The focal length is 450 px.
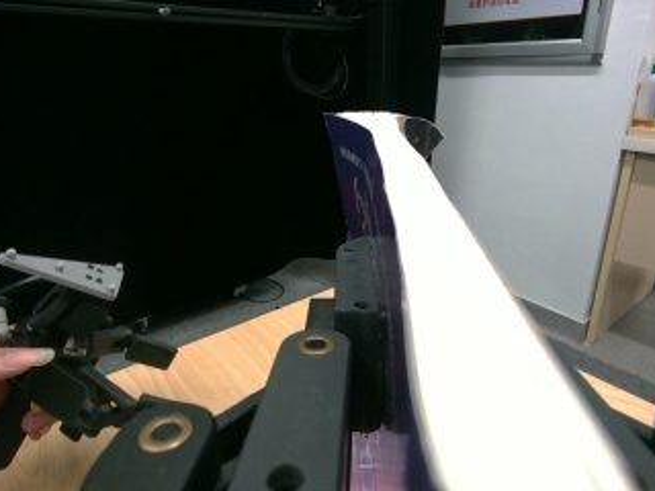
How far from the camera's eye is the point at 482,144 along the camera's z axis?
5.283 feet

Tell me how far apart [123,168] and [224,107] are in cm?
35.7

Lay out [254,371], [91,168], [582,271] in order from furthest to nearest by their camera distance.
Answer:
[582,271], [91,168], [254,371]

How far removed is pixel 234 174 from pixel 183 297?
0.485m

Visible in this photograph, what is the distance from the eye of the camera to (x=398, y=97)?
5.037ft

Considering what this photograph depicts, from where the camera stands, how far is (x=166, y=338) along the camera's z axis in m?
1.650

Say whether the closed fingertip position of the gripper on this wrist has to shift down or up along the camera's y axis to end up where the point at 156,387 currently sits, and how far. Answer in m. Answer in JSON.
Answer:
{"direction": "down", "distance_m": 0.140}

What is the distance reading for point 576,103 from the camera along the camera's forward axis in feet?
4.320

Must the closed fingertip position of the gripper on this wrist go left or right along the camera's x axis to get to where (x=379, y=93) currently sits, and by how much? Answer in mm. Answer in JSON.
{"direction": "right", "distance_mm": 165}

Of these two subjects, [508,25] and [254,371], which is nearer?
[254,371]

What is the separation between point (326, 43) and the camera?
1.516 metres

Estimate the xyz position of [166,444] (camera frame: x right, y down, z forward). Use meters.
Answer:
(-0.021, 0.026, 0.058)

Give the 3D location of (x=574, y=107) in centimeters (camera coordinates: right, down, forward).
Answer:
(76.5, -42.9, 132.6)

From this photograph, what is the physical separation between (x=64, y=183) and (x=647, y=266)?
1.710 m

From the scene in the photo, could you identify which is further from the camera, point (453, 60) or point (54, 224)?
point (453, 60)

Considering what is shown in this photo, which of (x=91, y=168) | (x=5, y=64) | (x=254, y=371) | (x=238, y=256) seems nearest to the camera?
(x=254, y=371)

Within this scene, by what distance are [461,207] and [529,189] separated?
0.998 ft

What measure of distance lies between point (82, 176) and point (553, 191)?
1444mm

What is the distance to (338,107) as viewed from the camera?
5.391ft

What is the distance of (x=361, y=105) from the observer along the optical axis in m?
1.590

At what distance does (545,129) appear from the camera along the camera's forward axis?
1.412 metres

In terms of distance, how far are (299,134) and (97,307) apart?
4.577 ft

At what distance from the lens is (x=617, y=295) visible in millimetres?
1505

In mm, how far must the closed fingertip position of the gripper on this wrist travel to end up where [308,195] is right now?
1690

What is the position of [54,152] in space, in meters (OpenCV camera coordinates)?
(-0.708, -0.243, 1.195)

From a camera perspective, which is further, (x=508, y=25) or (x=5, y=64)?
(x=508, y=25)

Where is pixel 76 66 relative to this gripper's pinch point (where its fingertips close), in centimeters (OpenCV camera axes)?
(-64.2, -45.6, 103.5)
